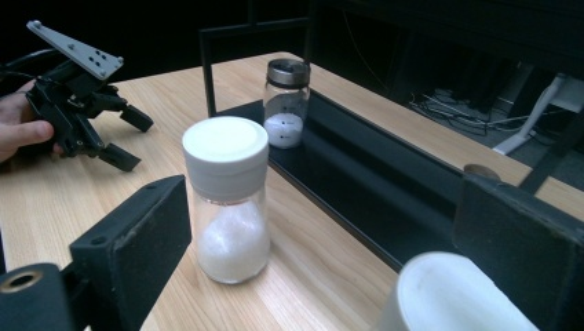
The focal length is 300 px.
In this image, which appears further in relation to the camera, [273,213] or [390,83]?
[390,83]

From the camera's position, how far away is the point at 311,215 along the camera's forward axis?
31.5 centimetres

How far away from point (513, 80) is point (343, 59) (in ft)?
4.276

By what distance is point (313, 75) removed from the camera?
63.1 centimetres

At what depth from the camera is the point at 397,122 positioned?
499 mm

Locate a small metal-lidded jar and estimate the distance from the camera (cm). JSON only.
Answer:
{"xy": [285, 104], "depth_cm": 34.6}

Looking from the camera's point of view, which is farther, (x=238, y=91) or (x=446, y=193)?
(x=238, y=91)

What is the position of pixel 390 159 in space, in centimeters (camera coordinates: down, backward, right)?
(-1.0, -39.3, 13.1)

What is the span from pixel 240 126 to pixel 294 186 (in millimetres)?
174

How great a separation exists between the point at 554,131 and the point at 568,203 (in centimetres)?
218.9

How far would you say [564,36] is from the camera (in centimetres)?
28.4

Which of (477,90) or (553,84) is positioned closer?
(553,84)

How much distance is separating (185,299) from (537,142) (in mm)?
2416

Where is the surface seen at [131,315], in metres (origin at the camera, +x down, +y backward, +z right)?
(0.032, -0.064, -0.034)

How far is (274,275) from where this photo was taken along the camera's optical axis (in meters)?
0.256

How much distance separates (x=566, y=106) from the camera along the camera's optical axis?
5.652ft

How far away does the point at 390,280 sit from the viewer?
0.261 m

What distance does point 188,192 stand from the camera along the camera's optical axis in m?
0.325
